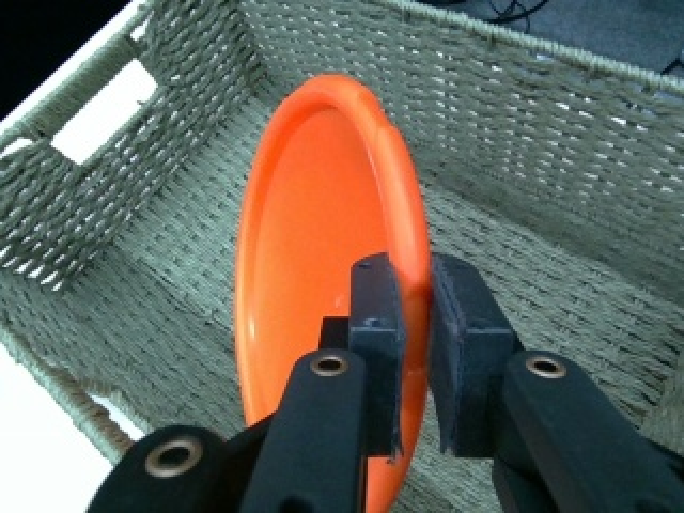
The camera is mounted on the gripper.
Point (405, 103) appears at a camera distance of 32 cm.
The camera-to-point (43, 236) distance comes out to 33 cm.
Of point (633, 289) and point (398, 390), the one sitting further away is point (633, 289).
